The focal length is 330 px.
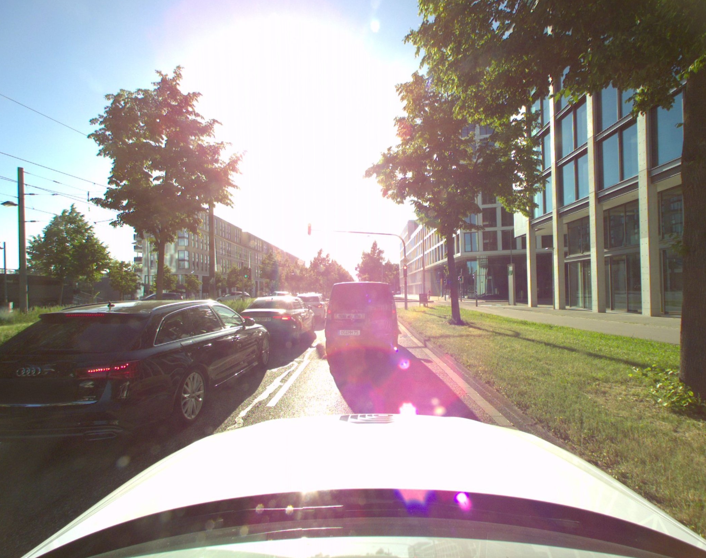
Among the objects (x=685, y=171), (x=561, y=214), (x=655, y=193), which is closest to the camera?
(x=685, y=171)

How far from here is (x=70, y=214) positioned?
3554 centimetres

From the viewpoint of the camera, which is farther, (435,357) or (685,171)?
(435,357)

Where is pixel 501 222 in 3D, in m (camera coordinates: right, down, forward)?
(21.77, -8.15, 47.50)

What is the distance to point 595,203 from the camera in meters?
20.2

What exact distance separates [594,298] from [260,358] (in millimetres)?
21990

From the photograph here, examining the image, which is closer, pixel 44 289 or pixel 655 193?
pixel 655 193

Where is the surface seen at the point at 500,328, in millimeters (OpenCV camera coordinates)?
(5408, 1776, 11797)

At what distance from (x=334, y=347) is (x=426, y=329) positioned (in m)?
4.61

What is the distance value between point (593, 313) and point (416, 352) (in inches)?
654

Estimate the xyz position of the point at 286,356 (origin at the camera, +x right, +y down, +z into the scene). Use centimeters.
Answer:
(-157, 184, 787)

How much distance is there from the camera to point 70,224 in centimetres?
3495

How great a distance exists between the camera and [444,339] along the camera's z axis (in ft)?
29.4

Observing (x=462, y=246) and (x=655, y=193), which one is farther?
(x=462, y=246)

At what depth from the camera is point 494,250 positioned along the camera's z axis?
47616 millimetres

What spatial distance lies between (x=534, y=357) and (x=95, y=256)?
91.7 ft

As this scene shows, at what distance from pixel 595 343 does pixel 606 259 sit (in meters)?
15.6

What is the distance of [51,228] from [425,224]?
38809 millimetres

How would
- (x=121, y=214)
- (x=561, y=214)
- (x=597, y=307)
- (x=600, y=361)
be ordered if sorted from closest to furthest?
(x=600, y=361), (x=121, y=214), (x=597, y=307), (x=561, y=214)

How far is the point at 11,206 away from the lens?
65.3 feet

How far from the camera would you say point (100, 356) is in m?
3.03

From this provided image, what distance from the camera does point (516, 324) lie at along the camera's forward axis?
1385cm

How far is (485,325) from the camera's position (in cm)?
1281
